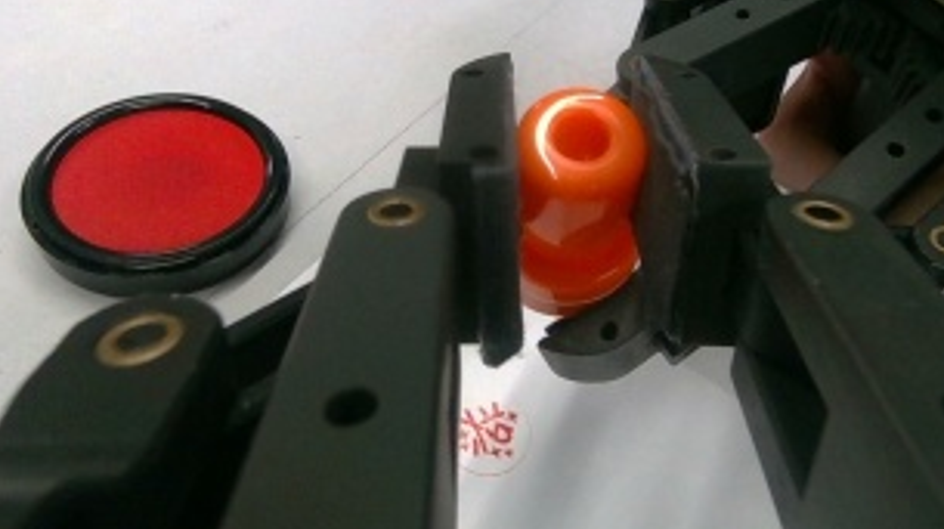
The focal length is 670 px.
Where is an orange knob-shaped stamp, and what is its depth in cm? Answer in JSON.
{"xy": [577, 131], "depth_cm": 10.3}
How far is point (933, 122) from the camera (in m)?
0.12
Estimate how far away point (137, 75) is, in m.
0.23
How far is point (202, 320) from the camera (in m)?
0.06
